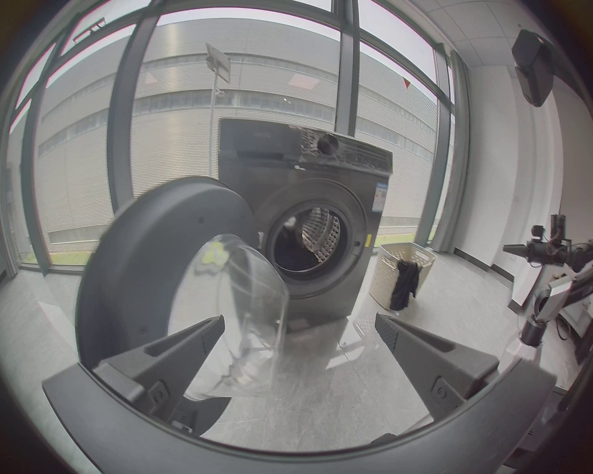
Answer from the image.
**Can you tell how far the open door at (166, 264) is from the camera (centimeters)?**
about 12.3 centimeters

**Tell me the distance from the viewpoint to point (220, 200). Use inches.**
about 8.2 inches

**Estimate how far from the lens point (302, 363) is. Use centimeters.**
about 56.8 centimeters

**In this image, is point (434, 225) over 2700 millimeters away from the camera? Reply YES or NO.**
NO

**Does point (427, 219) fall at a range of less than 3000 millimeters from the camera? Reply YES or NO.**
YES

